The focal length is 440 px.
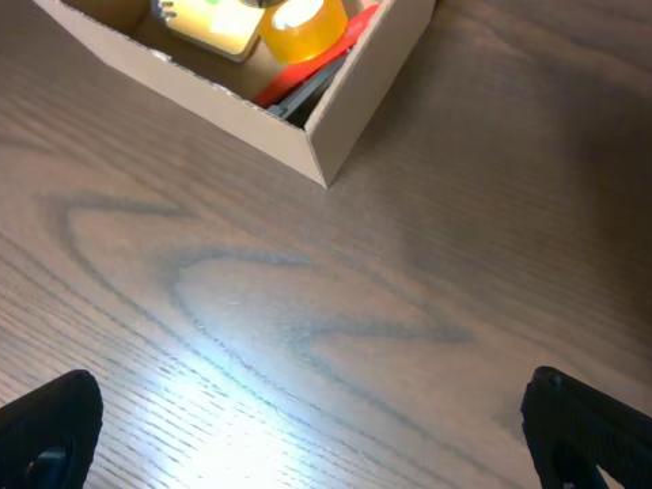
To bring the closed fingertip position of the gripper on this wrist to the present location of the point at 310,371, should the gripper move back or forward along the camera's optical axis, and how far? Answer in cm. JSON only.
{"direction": "forward", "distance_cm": 18.3}

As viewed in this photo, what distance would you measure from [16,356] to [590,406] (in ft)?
1.134

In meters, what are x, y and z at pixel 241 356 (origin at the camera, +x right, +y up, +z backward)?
(-0.055, -0.072, -0.283)

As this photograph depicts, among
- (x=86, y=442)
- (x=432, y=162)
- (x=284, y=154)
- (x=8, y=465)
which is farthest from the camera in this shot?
(x=432, y=162)

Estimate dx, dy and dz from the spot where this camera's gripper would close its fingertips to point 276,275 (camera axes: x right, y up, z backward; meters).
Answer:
(-0.028, 0.015, -0.192)

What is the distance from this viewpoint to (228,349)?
0.284 meters

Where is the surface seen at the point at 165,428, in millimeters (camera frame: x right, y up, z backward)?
(-105, -120, -283)

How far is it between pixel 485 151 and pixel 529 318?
0.350ft

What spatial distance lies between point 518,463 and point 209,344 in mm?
201

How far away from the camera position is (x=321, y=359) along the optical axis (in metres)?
0.279

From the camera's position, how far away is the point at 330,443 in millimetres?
273

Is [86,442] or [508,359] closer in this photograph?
[86,442]

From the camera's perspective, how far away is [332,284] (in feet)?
0.929

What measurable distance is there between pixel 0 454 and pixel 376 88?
9.80 inches

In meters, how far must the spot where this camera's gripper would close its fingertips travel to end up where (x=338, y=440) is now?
0.198

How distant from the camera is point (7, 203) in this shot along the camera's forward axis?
0.309 metres

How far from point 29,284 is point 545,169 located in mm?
356

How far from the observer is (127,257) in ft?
0.973

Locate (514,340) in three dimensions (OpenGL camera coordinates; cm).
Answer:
(11.3, -5.8, -27.1)

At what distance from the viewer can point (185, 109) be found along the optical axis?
11.96 inches

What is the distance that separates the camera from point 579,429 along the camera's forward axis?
0.075 meters

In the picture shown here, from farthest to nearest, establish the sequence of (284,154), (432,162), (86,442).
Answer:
(432,162)
(284,154)
(86,442)

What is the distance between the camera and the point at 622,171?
0.276 meters

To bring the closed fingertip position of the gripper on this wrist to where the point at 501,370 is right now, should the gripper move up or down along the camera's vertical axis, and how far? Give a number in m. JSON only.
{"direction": "down", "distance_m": 0.041}

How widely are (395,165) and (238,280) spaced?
0.418ft

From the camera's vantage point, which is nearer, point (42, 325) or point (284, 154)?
point (284, 154)

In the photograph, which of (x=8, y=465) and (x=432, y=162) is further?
(x=432, y=162)
